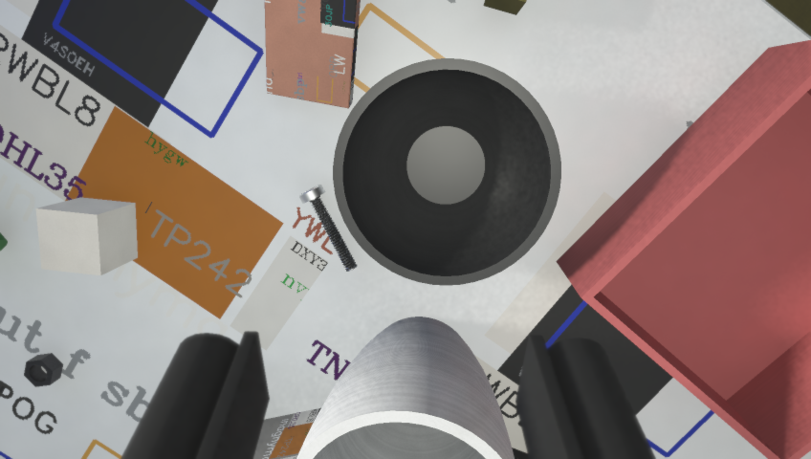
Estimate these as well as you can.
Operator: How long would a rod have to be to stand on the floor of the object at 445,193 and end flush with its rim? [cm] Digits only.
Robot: 5
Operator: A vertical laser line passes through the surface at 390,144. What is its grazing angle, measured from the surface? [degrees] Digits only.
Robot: 43
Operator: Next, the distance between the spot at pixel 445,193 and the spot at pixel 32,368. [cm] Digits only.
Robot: 31
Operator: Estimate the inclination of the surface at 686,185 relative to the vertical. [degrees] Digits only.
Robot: 0
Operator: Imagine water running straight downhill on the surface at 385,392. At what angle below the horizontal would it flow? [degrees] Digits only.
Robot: 89
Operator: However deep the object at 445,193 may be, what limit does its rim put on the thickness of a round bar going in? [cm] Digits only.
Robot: 10
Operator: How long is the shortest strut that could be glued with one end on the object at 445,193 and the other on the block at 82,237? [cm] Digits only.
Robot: 14
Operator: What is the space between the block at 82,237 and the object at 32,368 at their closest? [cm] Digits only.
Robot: 8
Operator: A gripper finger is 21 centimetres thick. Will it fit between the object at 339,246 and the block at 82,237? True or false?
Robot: false
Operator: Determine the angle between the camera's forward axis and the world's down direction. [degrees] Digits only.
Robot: 14
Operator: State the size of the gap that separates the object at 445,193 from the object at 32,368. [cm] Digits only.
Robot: 25
